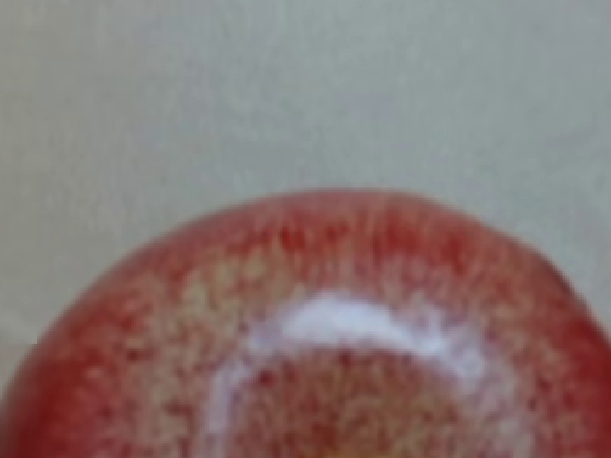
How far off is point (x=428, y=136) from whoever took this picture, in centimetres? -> 17.5 centimetres
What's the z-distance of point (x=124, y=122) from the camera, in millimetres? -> 178 millimetres
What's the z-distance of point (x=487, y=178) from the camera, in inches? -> 6.7 inches
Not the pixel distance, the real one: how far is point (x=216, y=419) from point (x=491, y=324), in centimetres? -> 2.5 centimetres
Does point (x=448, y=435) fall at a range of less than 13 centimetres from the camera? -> yes
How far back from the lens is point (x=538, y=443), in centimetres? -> 8.4 centimetres
